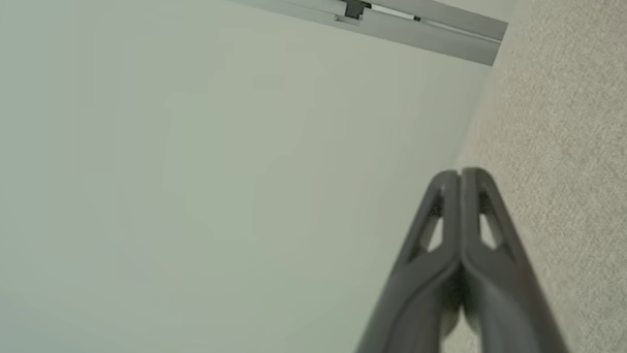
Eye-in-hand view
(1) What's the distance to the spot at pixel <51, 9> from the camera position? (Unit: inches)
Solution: 30.2 in.
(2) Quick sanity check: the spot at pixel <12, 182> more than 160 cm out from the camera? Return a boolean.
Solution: false
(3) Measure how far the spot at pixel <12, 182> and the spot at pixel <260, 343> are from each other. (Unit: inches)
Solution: Roughly 20.8 in in a straight line.
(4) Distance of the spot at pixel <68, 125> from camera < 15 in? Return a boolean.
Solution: false
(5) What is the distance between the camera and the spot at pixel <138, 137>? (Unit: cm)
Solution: Depth: 86.9 cm.
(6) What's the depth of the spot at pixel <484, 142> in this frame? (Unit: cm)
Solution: About 38.2 cm.
